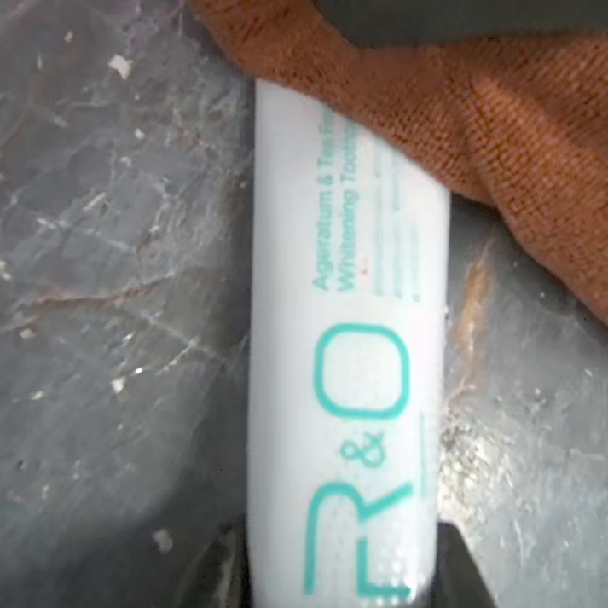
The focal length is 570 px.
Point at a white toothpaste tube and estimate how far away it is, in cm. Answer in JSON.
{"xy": [351, 212], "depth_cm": 9.6}
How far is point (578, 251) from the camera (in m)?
0.113
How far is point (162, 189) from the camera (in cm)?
11.2
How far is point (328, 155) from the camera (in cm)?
10.1
